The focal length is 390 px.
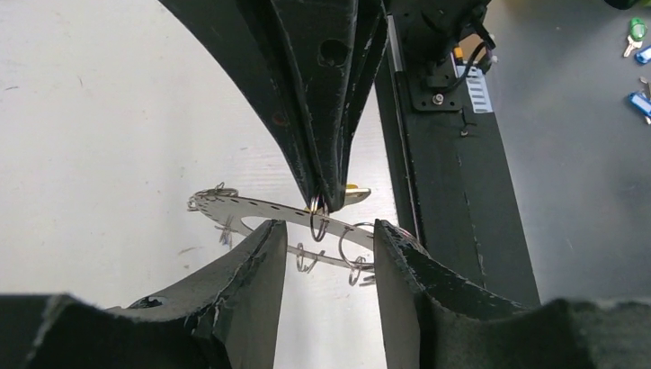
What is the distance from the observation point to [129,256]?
397mm

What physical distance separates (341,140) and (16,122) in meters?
0.438

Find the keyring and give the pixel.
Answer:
(248, 207)

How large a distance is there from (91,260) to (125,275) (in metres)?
0.037

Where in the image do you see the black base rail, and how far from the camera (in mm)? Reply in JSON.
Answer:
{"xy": [450, 185], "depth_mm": 476}

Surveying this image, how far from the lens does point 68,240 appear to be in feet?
1.289

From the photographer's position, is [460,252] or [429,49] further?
[429,49]

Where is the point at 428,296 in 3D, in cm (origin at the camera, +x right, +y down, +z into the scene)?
(2.0, 2.2, 7.7)

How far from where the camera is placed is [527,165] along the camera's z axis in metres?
0.504

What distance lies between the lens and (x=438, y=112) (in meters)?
0.503

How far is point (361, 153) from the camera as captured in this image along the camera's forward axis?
1.541ft

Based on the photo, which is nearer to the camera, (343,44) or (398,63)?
(343,44)

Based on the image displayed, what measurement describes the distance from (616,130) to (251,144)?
51.2cm

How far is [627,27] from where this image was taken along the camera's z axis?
0.612m

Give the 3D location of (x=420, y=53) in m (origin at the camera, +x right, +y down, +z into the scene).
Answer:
(0.125, -0.172, 0.508)

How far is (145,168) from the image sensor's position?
0.426 m

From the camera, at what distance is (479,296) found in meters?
0.076

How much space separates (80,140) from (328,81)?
409mm

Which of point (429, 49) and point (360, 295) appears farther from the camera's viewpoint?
point (429, 49)
